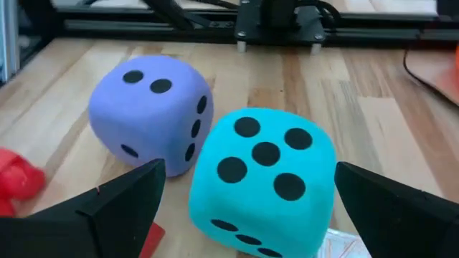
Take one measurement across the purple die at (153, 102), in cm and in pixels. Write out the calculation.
True size: about 10.0 cm
Edge pixels: (132, 166), (169, 57)
Size in the image = sqrt((169 - 132)^2 + (166 - 57)^2) = 115 px
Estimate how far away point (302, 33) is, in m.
0.332
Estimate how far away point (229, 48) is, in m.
0.354
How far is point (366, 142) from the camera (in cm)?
23.9
